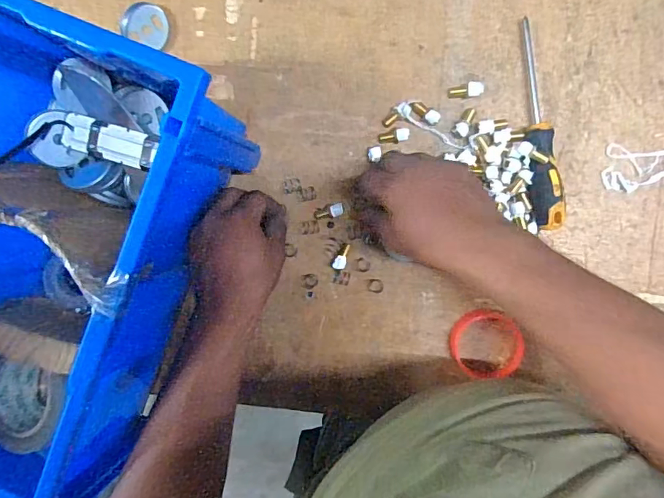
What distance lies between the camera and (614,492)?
0.837 feet

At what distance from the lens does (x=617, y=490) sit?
0.26m

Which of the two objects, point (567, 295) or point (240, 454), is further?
point (240, 454)

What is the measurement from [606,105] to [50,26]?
1.516 ft

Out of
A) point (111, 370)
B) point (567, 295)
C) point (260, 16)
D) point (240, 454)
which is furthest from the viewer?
point (240, 454)

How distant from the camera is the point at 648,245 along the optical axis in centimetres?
44.1

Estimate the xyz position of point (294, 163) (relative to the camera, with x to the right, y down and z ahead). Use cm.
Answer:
(-3.8, -8.7, 48.1)

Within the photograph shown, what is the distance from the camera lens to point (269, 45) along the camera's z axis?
0.48 meters

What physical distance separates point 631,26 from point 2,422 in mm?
711

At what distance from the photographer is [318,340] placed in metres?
0.49

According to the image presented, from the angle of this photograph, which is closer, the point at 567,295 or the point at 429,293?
the point at 567,295

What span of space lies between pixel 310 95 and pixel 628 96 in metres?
0.30

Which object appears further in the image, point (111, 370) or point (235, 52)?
point (235, 52)

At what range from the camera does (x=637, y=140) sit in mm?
434

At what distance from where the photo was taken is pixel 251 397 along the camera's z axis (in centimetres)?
50.1

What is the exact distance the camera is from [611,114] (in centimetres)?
43.5

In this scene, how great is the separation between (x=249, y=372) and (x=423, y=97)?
0.33 metres

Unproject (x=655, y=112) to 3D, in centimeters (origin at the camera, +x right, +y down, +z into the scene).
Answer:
(30.0, -12.7, 42.9)

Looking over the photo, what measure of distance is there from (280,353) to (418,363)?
147 mm

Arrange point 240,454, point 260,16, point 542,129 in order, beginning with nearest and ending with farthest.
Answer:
point 542,129 → point 260,16 → point 240,454

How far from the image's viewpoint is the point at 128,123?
0.44 meters

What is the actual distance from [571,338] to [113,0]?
20.84 inches

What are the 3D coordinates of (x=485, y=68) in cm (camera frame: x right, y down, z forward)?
(14.7, -17.2, 44.7)
